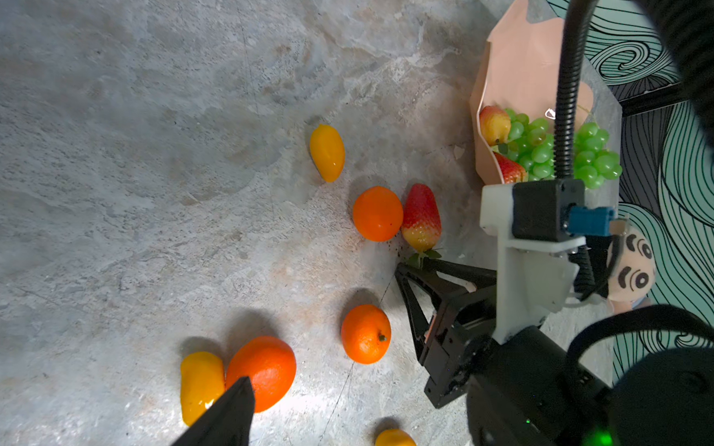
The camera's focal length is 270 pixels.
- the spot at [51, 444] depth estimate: 14 centimetres
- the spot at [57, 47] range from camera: 15 centimetres
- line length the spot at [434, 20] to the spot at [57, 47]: 31 centimetres
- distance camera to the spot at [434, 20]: 30 centimetres
